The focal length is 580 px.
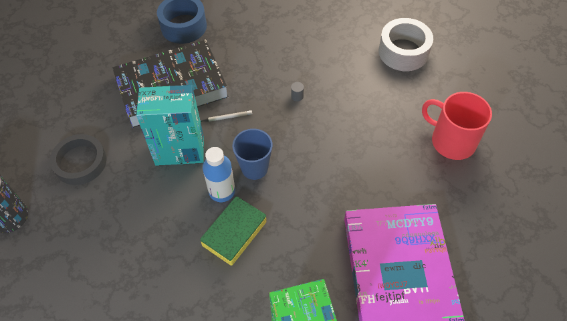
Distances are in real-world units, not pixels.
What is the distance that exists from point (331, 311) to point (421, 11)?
0.83 meters

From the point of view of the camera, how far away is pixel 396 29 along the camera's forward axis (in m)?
1.23

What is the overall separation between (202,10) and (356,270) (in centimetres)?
66.1

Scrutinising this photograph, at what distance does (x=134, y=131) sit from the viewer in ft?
3.74

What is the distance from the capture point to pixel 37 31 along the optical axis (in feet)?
4.22

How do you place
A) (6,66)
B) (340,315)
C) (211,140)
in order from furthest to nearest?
(6,66)
(211,140)
(340,315)

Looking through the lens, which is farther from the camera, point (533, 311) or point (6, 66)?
point (6, 66)

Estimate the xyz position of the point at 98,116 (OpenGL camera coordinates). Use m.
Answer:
(-0.373, 0.090, -1.160)

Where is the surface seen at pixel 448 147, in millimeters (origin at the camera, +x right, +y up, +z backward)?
(308, 24, -1072)

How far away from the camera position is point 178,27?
48.15 inches

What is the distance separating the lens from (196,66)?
3.875 feet

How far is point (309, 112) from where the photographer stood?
3.802 ft

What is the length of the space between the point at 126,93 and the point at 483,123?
69.1 cm

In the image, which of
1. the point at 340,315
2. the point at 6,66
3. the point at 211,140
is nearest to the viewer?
the point at 340,315

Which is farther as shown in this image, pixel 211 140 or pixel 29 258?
pixel 211 140

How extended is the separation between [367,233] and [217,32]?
0.58m

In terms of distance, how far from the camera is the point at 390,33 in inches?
48.15

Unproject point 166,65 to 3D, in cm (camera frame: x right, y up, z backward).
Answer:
(-24.0, 19.5, -118.3)

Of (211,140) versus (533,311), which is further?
(211,140)

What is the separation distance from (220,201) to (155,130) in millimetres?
175

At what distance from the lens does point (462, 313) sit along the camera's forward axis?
35.61 inches

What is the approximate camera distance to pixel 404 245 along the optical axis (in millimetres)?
967

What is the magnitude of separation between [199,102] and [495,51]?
64.2cm
